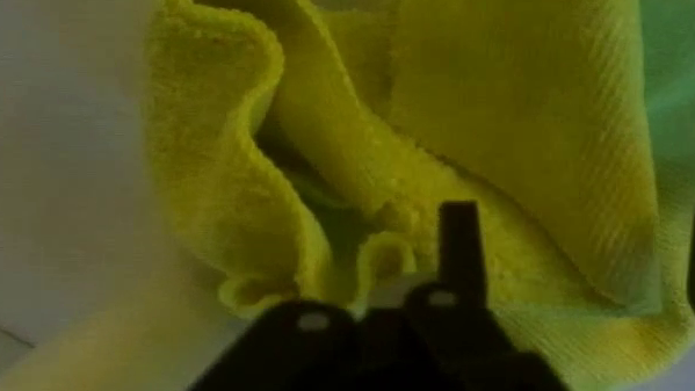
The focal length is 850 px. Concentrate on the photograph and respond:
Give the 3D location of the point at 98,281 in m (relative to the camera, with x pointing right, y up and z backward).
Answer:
(-0.099, -0.034, -0.357)

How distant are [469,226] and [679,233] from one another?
7.4 centimetres

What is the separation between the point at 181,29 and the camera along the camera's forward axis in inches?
7.14

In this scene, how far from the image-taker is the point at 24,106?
0.322 metres

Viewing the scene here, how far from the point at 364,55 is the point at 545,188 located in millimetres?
62

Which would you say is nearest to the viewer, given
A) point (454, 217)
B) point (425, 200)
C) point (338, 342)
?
point (338, 342)

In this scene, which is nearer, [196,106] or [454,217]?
[454,217]

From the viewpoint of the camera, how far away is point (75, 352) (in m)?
0.245

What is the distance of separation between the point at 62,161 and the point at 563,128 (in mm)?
215

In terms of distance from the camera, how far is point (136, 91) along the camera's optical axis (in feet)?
0.972

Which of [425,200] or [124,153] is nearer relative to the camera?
[425,200]

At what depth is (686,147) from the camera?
0.638 feet

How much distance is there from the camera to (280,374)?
4.29 inches

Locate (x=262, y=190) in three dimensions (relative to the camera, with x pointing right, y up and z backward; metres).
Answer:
(-0.018, 0.001, -0.186)

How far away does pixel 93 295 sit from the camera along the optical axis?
36.2 centimetres

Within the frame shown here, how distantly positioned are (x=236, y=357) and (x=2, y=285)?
299 mm

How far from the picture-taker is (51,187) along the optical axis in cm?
33.8

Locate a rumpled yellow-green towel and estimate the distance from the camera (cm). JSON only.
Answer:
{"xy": [522, 62], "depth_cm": 17.7}
